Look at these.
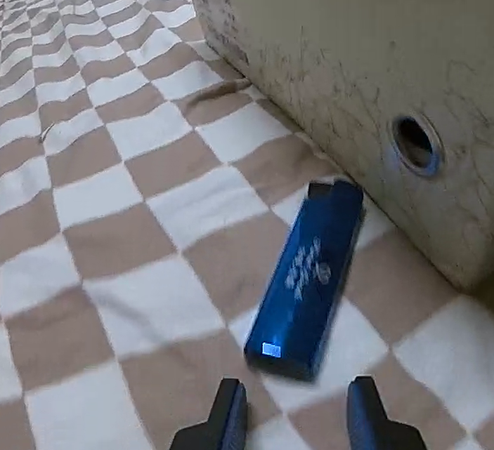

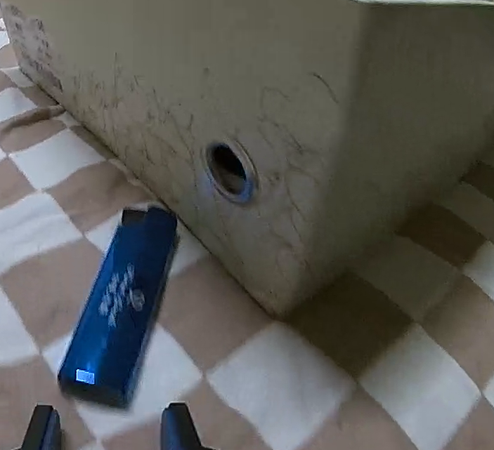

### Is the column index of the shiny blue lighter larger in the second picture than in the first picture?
no

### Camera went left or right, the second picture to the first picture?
left

